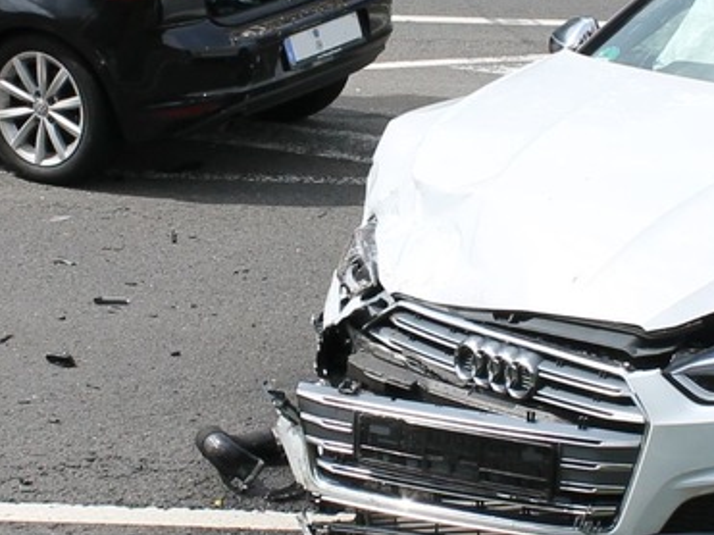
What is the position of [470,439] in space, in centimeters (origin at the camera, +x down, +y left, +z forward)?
(39, -26, 485)

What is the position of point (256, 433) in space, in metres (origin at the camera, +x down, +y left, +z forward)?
(0.46, 0.28, 6.01)

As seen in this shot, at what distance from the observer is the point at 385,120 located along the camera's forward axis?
10.0m

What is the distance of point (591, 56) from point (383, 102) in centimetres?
380

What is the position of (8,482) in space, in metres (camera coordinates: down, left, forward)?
(0.58, 0.94, 5.88)

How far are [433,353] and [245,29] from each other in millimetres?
4017

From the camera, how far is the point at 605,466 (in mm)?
4717

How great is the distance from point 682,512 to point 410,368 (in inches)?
28.9

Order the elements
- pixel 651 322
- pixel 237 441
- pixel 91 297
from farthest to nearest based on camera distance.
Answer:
pixel 91 297 → pixel 237 441 → pixel 651 322

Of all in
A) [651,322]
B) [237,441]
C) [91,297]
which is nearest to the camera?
[651,322]

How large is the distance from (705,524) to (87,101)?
15.1 ft

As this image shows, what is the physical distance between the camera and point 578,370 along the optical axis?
4.79 m

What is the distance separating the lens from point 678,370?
15.4ft

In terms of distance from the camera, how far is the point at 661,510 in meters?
4.71

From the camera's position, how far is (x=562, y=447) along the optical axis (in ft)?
15.6

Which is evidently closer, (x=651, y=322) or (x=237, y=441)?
(x=651, y=322)

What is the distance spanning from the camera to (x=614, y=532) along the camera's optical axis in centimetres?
474

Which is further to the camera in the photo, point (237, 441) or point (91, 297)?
point (91, 297)

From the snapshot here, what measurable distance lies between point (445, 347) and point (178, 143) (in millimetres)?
4905

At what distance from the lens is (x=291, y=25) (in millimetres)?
8977

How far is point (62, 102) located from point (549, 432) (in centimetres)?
458

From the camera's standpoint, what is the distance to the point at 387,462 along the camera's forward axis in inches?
196
